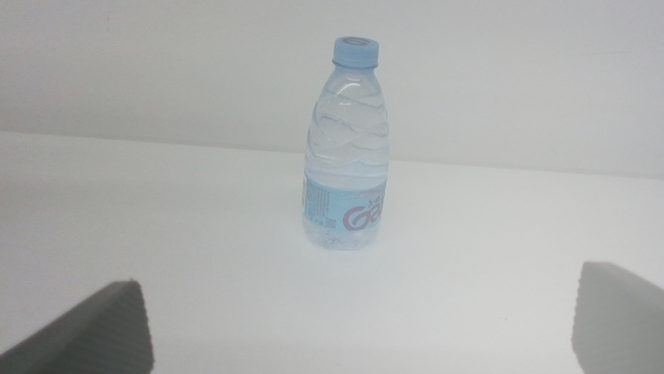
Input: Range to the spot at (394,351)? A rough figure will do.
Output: 358 mm
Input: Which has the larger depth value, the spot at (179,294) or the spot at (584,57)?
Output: the spot at (584,57)
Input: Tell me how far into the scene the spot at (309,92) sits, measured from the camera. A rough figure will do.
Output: 619 mm
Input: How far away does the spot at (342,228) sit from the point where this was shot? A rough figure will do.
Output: 404 mm
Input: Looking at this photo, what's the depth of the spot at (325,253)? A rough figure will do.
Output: 448 mm
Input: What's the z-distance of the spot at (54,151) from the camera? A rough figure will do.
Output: 558 mm
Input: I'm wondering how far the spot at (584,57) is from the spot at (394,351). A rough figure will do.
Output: 421 mm
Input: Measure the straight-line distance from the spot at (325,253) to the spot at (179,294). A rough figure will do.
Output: 121 mm
